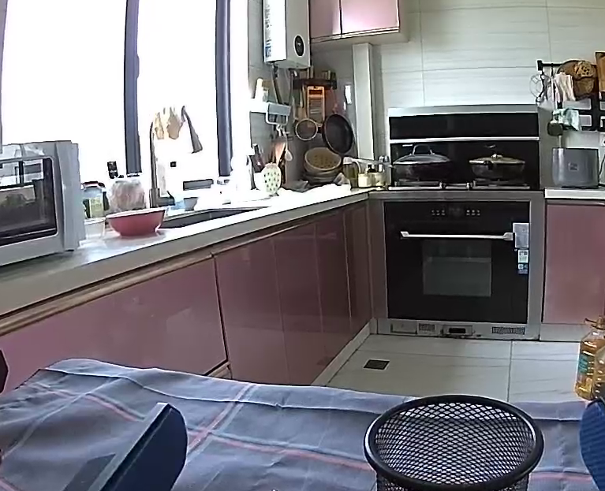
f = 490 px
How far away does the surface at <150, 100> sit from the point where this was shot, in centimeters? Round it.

201 centimeters or so.

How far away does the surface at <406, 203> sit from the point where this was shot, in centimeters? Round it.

244 centimeters or so.

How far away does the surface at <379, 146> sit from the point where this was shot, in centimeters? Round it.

297 centimeters or so.

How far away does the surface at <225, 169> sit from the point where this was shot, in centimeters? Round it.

258 centimeters or so.

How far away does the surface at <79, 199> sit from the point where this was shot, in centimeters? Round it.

105 centimeters or so.

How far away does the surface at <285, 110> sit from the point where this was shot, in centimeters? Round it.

265 centimeters or so.

